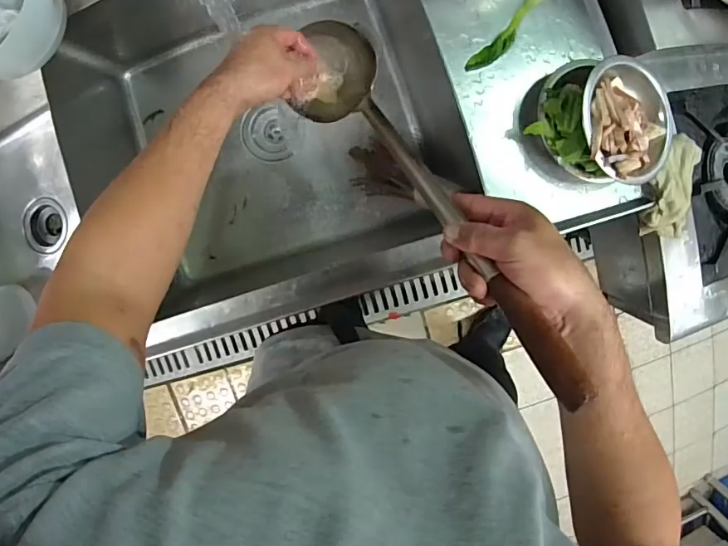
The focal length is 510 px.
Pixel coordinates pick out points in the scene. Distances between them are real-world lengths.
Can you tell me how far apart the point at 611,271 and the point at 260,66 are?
74.4cm

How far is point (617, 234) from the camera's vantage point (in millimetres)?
826

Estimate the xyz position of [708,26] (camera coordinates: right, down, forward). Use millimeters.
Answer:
(488, -357, 541)

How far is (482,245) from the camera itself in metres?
0.39

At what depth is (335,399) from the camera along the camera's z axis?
0.34 m

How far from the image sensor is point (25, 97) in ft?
2.72

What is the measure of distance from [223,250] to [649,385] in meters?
1.67

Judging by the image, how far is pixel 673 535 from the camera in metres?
0.34

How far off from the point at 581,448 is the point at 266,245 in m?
0.70

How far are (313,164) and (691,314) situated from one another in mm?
719

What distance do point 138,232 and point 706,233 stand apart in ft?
2.57

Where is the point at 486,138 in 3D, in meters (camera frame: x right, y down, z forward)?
(0.152, -0.169, 0.610)

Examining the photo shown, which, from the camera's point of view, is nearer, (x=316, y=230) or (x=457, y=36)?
(x=457, y=36)

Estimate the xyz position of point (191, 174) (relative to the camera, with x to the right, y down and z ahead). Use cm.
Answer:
(-15.0, -8.8, 42.5)

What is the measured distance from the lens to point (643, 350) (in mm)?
1744

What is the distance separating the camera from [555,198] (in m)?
0.62

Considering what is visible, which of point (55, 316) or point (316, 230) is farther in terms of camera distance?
point (316, 230)

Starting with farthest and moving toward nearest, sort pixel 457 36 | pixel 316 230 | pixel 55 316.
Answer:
1. pixel 316 230
2. pixel 457 36
3. pixel 55 316

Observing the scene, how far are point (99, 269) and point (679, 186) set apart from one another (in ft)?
2.39

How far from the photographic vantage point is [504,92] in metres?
0.60

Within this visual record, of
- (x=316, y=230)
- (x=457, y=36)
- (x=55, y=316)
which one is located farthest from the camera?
(x=316, y=230)

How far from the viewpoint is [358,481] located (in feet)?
0.84
